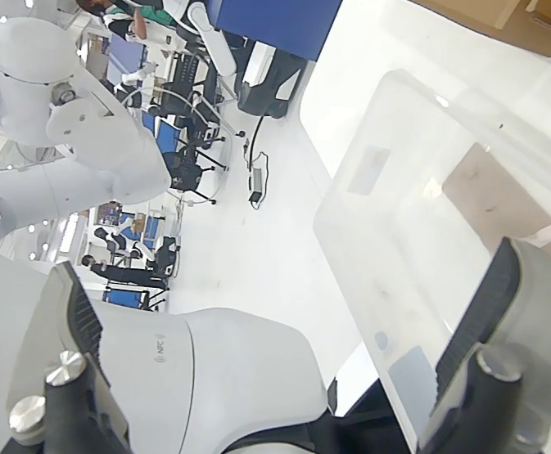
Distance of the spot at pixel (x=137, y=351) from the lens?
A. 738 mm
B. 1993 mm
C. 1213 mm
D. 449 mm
D
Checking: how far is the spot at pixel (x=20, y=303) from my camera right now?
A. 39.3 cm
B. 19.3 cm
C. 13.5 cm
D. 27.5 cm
A
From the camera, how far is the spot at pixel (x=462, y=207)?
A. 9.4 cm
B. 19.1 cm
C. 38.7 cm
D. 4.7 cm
C
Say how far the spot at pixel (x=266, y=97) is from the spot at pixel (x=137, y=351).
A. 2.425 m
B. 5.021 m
A
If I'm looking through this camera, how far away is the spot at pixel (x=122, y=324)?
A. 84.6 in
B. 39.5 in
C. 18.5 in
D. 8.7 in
C
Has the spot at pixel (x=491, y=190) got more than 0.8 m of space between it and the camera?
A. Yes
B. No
B
